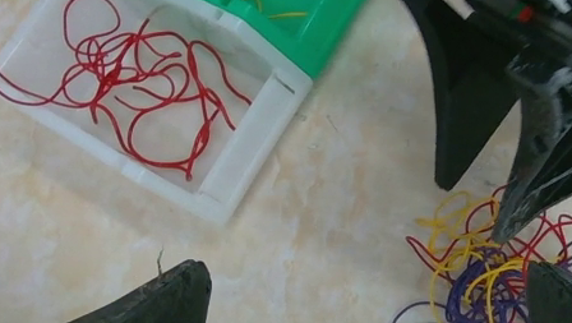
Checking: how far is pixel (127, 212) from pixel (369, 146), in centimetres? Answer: 18.9 centimetres.
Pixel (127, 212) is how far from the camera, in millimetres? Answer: 432 millimetres.
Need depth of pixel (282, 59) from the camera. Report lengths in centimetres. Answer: 37.6 centimetres.
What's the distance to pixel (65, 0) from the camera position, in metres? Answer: 0.412 metres.
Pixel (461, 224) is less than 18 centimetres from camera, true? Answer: No.
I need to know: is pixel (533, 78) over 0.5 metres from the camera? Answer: No.
